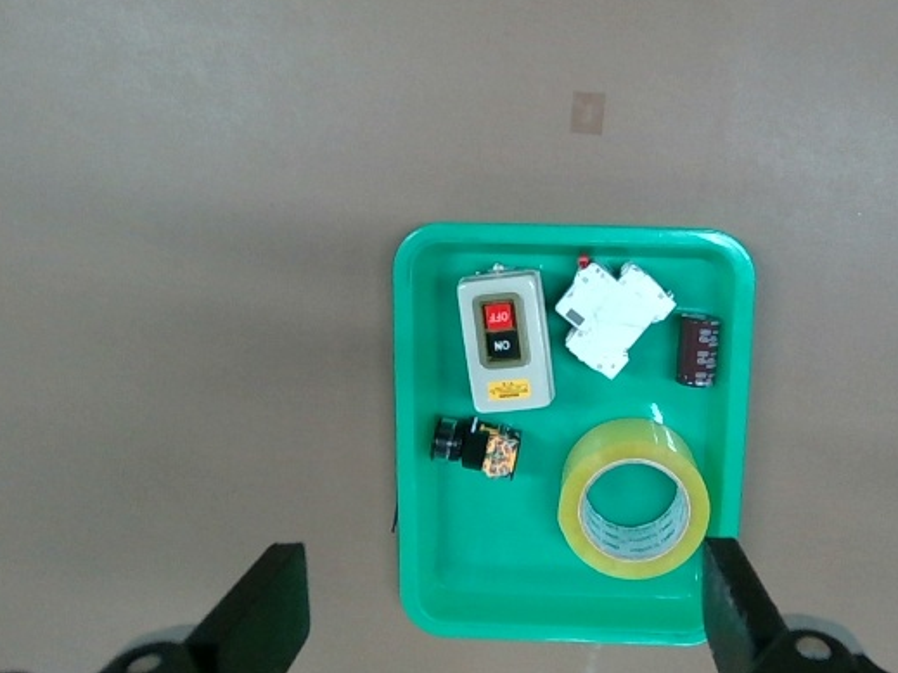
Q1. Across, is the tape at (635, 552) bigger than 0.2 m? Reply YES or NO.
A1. NO.

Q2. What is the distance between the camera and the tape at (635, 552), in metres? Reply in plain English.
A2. The depth of the tape at (635, 552) is 0.507 m.

